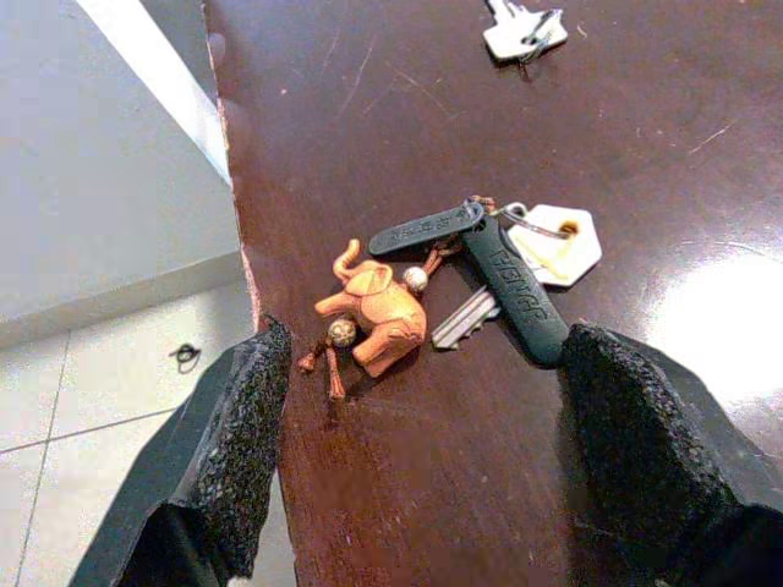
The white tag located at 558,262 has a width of 0.020 metres.
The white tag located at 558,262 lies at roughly 0.123 metres from the camera.
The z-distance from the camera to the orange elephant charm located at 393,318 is 0.112 metres.
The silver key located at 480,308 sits 0.123 metres from the camera.
